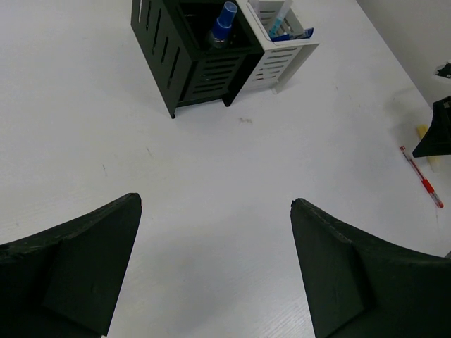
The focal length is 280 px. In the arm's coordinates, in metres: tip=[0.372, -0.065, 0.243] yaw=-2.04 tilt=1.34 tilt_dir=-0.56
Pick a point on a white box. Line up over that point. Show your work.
White box: at (284, 56)
Spot straight below the gripper: (157, 258)
Error right in the image ≈ 0.143 m
Error up in the image ≈ 0.288 m
Image right, in the arm's axes = (cos(yaw), sin(yaw)) = (cos(-2.04), sin(-2.04)) = (-0.452, -0.892)
Image up, in the arm's axes = (-sin(yaw), cos(yaw)) = (0.892, -0.452)
Move = error right × image right + error up × image up = 0.143 × (-0.452, -0.892) + 0.288 × (0.892, -0.452) = (0.192, -0.258) m
Goal = tip + move = (0.372, -0.065) + (0.192, -0.258) = (0.564, -0.323) m
Length of the move = √(0.192² + (-0.258)²) = 0.322 m
Lined up before moving (within 0.02 m)? 0.322 ≥ 0.02, so no
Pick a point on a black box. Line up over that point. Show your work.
Black box: at (193, 73)
Spot straight below the gripper: (157, 258)
Error right in the image ≈ 0.009 m
Error up in the image ≈ 0.215 m
Image right, in the arm's axes = (cos(yaw), sin(yaw)) = (cos(-2.04), sin(-2.04)) = (-0.452, -0.892)
Image up, in the arm's axes = (-sin(yaw), cos(yaw)) = (0.892, -0.452)
Move = error right × image right + error up × image up = 0.009 × (-0.452, -0.892) + 0.215 × (0.892, -0.452) = (0.188, -0.105) m
Goal = tip + move = (0.372, -0.065) + (0.188, -0.105) = (0.560, -0.170) m
Length of the move = √(0.188² + (-0.105)²) = 0.215 m
Lined up before moving (within 0.02 m)? 0.215 ≥ 0.02, so no
